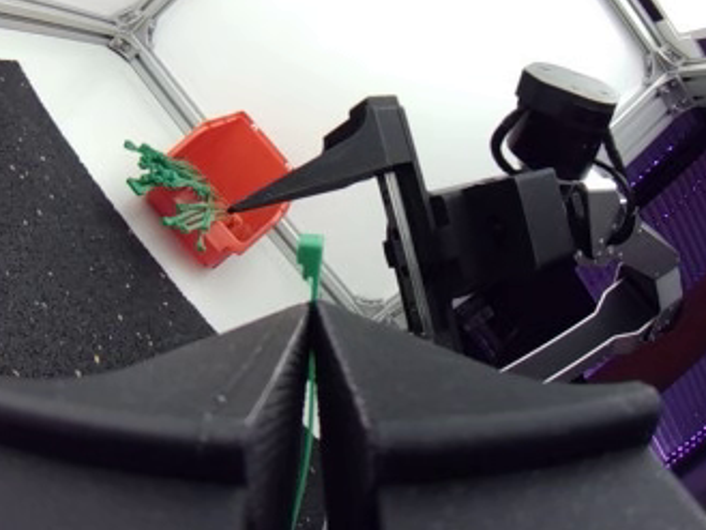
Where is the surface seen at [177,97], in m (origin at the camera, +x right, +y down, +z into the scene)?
(-0.309, -0.289, 0.778)

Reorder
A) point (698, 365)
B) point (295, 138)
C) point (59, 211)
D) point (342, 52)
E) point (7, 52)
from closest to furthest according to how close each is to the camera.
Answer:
1. point (59, 211)
2. point (7, 52)
3. point (342, 52)
4. point (295, 138)
5. point (698, 365)

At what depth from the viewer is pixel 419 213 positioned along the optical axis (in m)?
0.237

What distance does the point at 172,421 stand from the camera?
4.0 centimetres

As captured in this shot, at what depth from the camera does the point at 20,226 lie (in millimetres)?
329

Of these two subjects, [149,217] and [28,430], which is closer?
[28,430]

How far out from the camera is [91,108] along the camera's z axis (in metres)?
0.556

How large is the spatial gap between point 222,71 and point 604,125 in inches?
28.34

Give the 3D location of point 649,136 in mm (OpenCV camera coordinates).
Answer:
(540, -207, 741)

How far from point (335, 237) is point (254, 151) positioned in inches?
9.16

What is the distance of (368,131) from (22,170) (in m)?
0.330

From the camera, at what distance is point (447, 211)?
234mm

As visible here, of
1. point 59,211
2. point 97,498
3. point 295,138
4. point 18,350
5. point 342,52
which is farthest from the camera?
point 295,138

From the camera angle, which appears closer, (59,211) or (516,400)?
(516,400)

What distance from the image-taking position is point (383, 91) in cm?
78.3

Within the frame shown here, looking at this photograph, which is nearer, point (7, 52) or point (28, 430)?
point (28, 430)

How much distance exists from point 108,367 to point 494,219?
11.67 inches

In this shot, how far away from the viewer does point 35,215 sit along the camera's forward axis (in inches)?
13.87

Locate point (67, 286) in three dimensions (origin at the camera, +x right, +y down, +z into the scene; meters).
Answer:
(-0.228, 0.025, 0.346)

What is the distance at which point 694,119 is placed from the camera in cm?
230.5

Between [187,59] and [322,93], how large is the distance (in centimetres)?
25.9

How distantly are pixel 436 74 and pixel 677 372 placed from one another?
222.0 centimetres

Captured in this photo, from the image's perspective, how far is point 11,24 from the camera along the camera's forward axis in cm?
46.1
